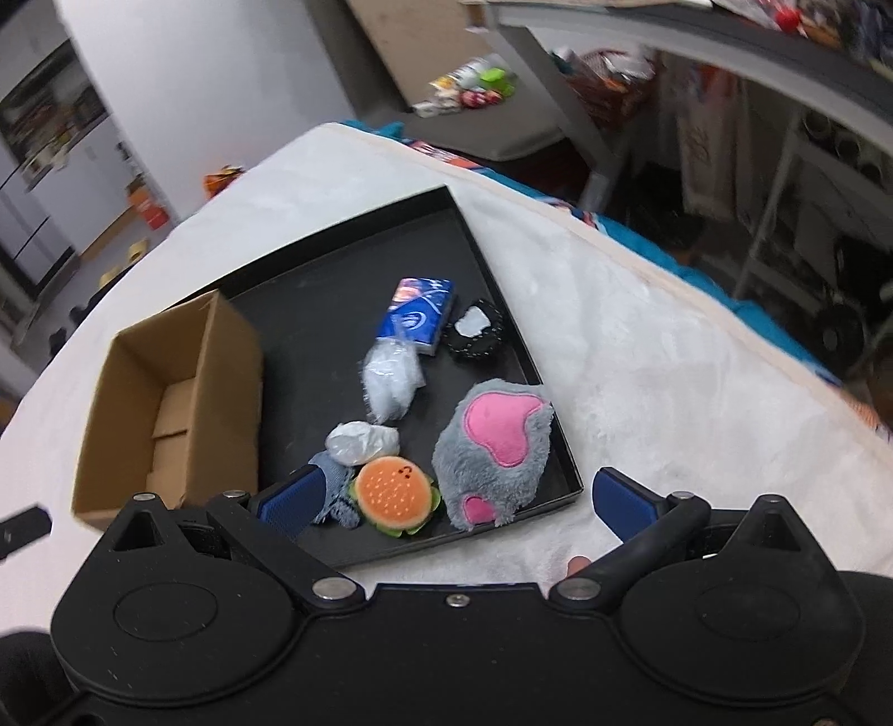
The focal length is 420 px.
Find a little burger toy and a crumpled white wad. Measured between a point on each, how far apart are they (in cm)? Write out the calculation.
Little burger toy: at (393, 493), depth ~ 27.2 cm
Crumpled white wad: at (363, 440), depth ~ 28.5 cm
Difference across the image ~ 4.1 cm
Depth difference = 28.5 - 27.2 = 1.3 cm
Total distance = sqrt(difference across the image**2 + depth difference**2) = sqrt(4.1**2 + 1.3**2) = 4.3 cm
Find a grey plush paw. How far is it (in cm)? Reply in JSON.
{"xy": [494, 447], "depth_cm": 23.9}
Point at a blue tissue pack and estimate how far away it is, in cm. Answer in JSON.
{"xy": [416, 315], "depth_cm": 36.0}
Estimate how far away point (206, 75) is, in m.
1.075
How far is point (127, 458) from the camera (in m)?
0.310
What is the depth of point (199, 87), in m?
1.087
